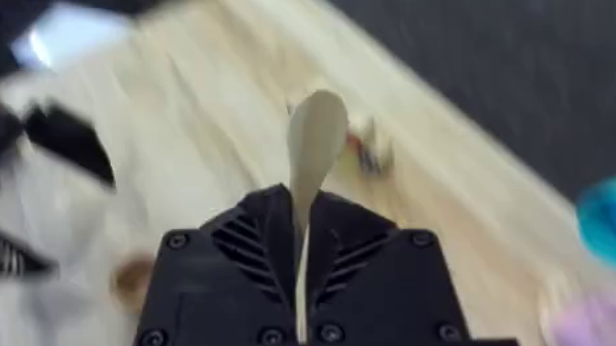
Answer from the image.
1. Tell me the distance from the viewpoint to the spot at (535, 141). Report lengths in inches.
61.8 inches.
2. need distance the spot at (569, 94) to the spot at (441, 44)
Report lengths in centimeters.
49.8 centimeters.
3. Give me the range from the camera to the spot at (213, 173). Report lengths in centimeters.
62.4 centimeters.
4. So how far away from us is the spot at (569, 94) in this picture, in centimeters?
167.8 centimeters.
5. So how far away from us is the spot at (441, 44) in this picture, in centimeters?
190.7 centimeters.
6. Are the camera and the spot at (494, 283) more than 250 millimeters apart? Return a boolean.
True
